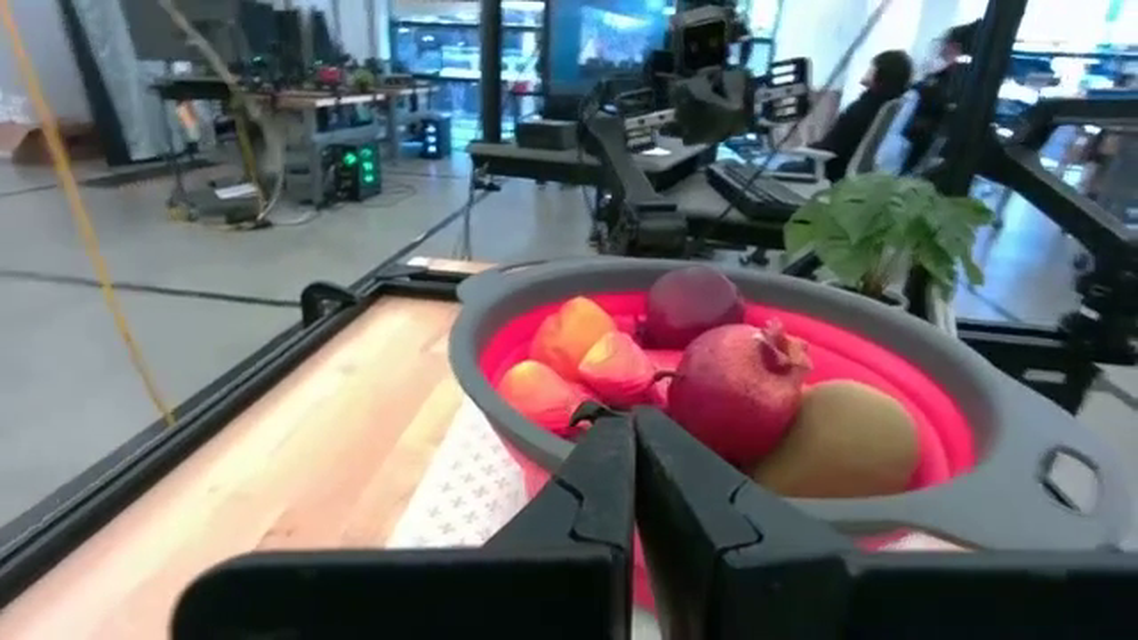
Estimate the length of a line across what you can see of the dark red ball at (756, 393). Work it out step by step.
Actual size ≈ 4.4 cm
Edge pixels: (691, 343), (794, 423)
Size in pixels = √((794 - 691)² + (423 - 343)²) = 130 px
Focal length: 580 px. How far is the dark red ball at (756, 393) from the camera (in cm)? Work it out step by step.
Distance from the camera = focal length · actual size / size in pixels = 580 · 4.4 / 130 = 19.6 cm
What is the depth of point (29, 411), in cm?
205.9
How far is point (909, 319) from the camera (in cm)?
25.0
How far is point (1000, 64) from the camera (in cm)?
62.6
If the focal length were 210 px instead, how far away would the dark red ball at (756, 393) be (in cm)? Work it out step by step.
Distance from the camera = focal length · actual size / size in pixels = 210 · 4.4 / 130 = 7.1 cm
